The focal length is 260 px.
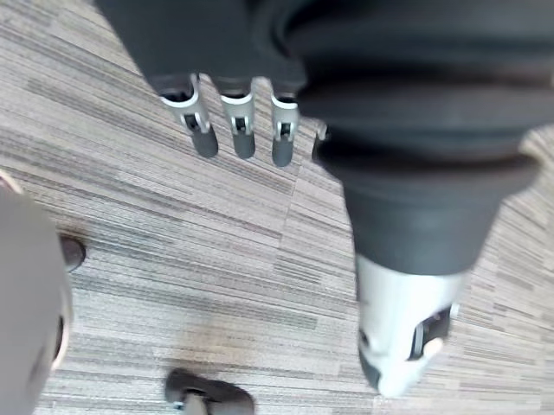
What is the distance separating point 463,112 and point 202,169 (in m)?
0.580

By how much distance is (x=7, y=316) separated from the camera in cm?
14.6

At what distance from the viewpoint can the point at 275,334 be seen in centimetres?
65.0

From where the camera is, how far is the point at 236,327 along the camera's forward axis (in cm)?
61.2

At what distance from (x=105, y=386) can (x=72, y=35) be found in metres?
0.689

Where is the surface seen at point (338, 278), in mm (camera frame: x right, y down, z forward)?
(154, 178, 731)

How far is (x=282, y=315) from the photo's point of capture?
25.92 inches

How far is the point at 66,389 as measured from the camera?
484mm

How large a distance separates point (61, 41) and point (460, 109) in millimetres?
706

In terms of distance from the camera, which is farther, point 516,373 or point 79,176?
point 516,373

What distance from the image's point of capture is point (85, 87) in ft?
1.663

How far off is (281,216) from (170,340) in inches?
14.62

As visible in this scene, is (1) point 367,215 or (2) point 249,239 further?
(2) point 249,239

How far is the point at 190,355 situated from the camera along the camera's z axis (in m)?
0.570

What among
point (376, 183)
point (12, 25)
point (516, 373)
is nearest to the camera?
point (376, 183)

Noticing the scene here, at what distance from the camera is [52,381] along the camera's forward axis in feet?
1.557

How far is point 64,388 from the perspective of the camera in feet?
1.585

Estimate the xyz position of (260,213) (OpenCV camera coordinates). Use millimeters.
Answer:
(-57, -3, 647)

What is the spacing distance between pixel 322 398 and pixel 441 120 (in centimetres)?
81.0

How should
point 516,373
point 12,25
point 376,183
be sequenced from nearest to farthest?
point 376,183 < point 12,25 < point 516,373

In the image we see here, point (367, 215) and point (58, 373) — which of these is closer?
point (367, 215)

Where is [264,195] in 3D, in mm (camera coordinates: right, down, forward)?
(-49, -49, 654)

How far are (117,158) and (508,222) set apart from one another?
1.406 m
